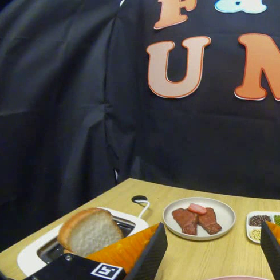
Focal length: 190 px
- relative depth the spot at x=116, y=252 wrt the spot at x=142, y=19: -30.3 inches
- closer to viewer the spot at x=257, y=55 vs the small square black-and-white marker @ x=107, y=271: the small square black-and-white marker @ x=107, y=271
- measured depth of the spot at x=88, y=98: 37.4 inches
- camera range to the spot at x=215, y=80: 26.8 inches
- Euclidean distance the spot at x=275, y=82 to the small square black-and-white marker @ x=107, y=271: 29.6 inches
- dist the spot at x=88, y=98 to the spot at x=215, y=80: 24.9 inches
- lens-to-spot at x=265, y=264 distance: 10.1 inches
